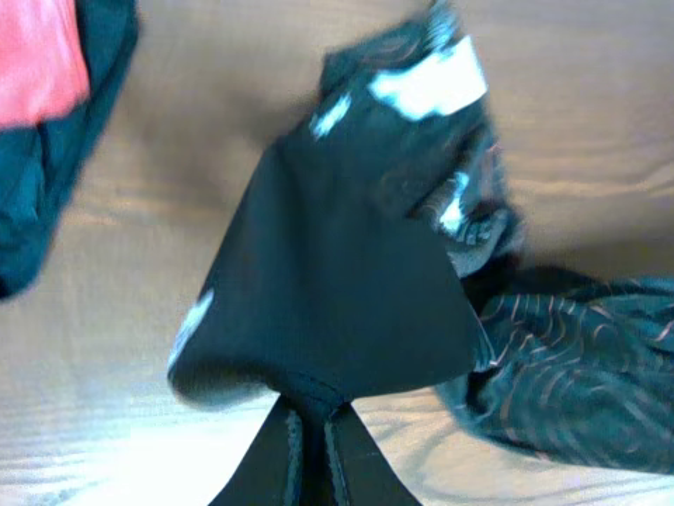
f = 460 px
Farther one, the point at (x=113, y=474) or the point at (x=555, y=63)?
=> The farther one is the point at (x=555, y=63).
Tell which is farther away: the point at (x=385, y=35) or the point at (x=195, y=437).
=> The point at (x=385, y=35) is more distant.
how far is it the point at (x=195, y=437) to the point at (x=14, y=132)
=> It's about 243 mm.
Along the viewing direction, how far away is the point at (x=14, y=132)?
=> It's roughly 283 mm from the lens.
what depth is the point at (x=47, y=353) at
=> I'd say 313 mm.
